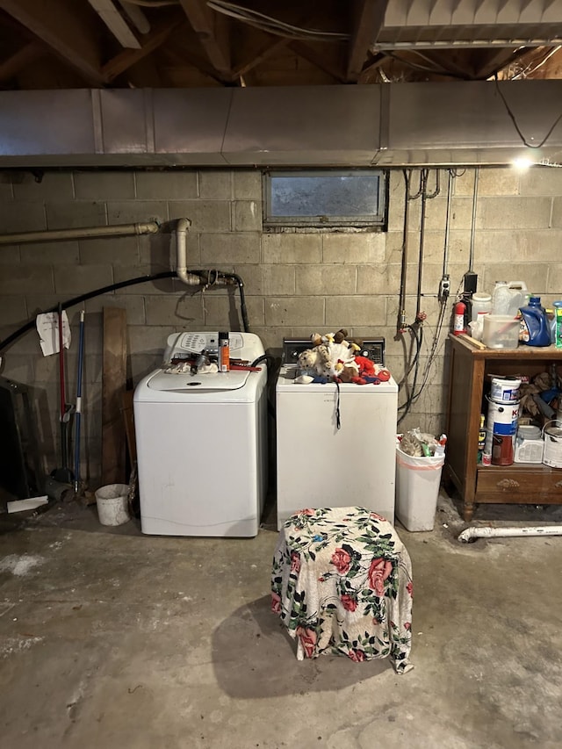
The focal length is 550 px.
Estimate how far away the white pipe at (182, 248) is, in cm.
315.8
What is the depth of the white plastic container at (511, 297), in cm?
308.6
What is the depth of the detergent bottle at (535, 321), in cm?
280.7
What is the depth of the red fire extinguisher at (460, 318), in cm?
321.1
